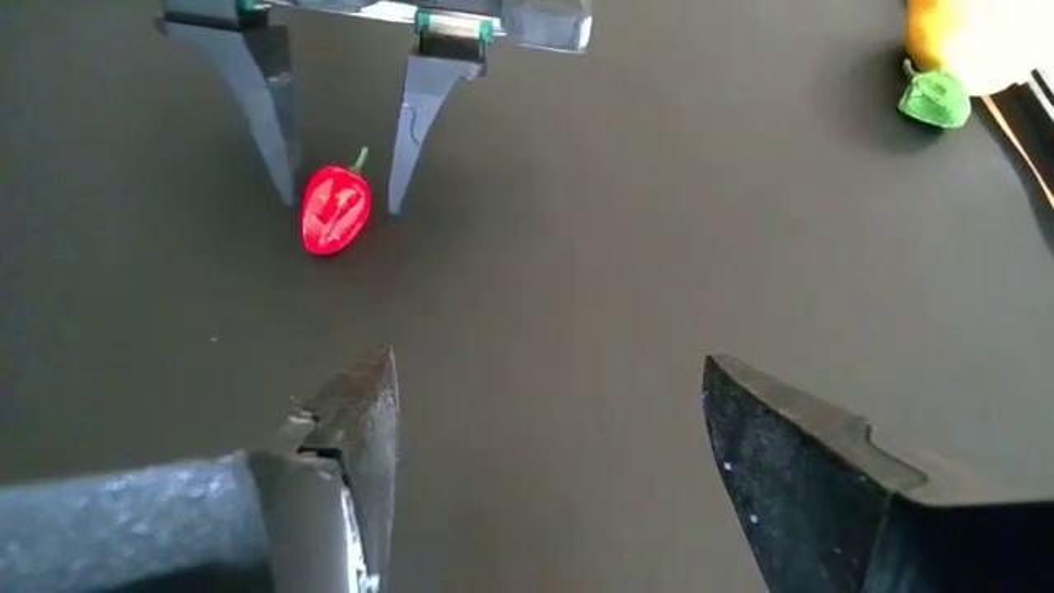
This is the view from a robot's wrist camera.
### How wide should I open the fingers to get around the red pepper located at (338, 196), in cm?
It measures about 2.9 centimetres.

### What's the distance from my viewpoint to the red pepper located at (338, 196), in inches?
About 9.3 inches.

